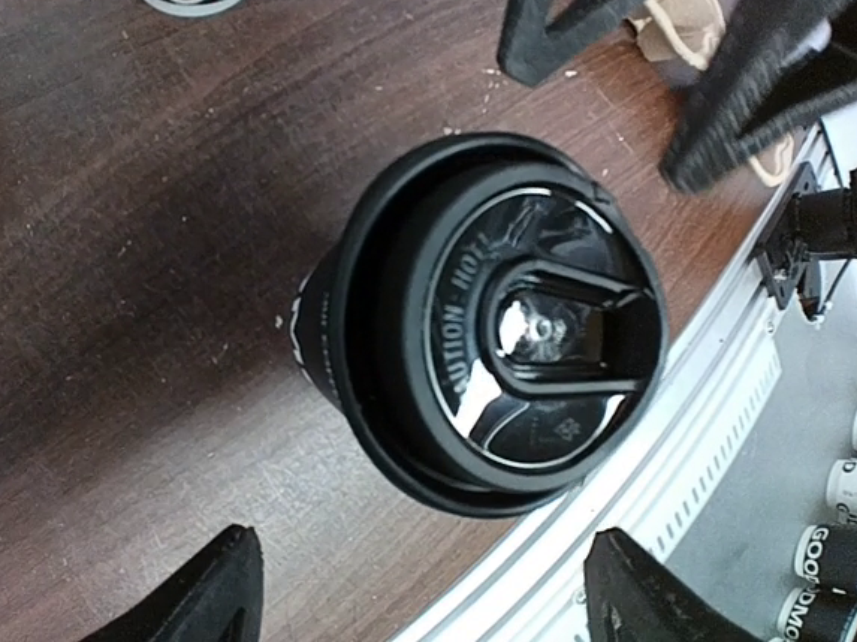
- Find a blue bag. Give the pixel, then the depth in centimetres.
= Not in this picture
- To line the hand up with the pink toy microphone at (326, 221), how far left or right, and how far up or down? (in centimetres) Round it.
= Not found
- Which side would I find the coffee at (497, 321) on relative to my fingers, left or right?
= right
